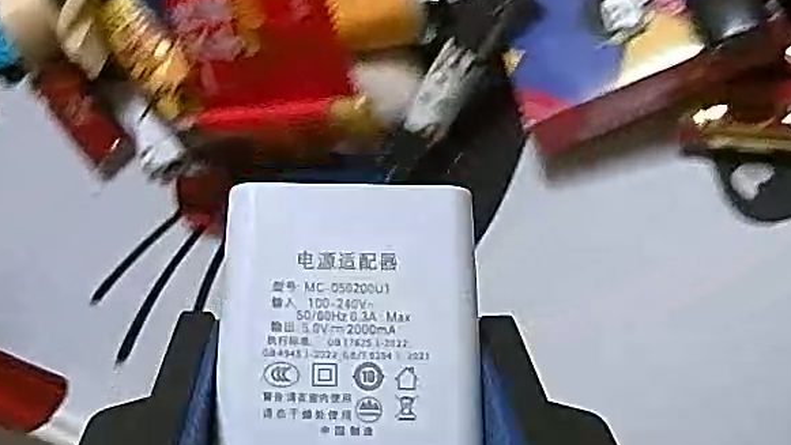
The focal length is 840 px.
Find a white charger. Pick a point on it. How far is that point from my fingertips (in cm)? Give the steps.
Where the fingertips would meet: pixel (355, 355), depth ≈ 12.9 cm
White charger: pixel (351, 370), depth ≈ 10.3 cm
Ahead = object depth − fingertip depth = 10.3 − 12.9 = -2.6 cm
Right of the fingertips ≈ -0.1 cm
Down from the fingertips ≈ -0.5 cm
Straight-line distance = √(ahead² + right² + down²) = √((-2.6)² + (-0.1)² + (-0.5)²) = 2.6 cm
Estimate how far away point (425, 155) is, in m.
0.285
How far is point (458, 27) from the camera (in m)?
0.284
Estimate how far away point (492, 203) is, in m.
0.273
